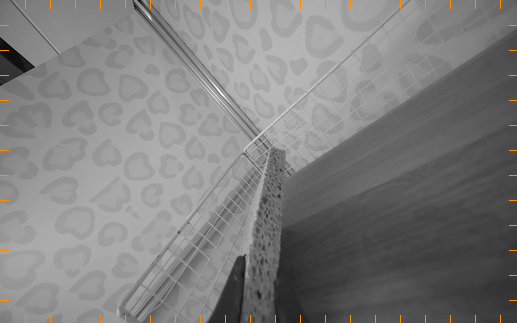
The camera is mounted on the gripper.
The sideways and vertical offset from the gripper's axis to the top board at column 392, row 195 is 8.2 cm to the right and 2.2 cm up.
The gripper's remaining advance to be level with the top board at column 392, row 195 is 2.6 cm.
